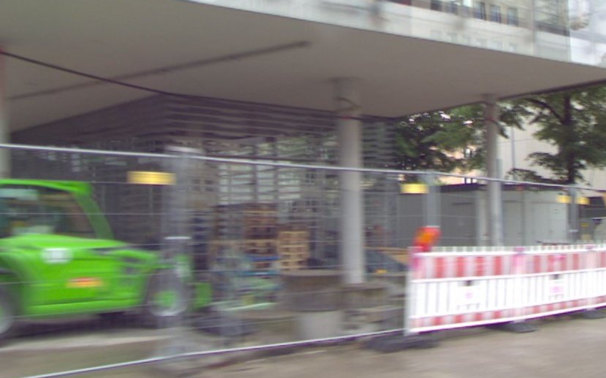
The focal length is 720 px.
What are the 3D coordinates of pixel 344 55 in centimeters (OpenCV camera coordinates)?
(78, -238, 1356)

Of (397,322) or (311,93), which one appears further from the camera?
(311,93)

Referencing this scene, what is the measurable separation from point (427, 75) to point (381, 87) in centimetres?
164

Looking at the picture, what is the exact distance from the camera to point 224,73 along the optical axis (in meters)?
14.8

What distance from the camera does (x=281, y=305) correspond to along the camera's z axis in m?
8.17

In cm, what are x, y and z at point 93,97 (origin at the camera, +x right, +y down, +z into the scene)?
(-501, -209, 1739)

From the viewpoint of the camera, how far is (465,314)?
8.92 metres

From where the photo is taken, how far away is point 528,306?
992 cm

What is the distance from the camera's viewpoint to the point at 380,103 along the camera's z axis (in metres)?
19.9

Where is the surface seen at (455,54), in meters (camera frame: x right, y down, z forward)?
(2.87, -2.44, 13.68)

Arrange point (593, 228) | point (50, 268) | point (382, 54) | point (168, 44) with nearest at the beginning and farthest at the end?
point (50, 268)
point (168, 44)
point (382, 54)
point (593, 228)

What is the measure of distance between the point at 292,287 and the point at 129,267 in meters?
2.38

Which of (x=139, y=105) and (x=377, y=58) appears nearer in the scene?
(x=377, y=58)

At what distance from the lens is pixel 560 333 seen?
382 inches

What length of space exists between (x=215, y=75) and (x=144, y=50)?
2.56m

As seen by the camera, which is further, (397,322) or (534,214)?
(534,214)

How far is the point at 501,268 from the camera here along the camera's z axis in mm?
9431

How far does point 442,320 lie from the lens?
866 cm

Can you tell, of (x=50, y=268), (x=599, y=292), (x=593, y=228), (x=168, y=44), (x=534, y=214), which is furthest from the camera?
(x=593, y=228)

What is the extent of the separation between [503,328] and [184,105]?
12585mm

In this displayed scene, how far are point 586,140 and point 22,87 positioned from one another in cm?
1533

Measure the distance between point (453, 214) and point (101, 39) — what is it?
14.6 meters

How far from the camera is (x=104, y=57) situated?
13.0 meters
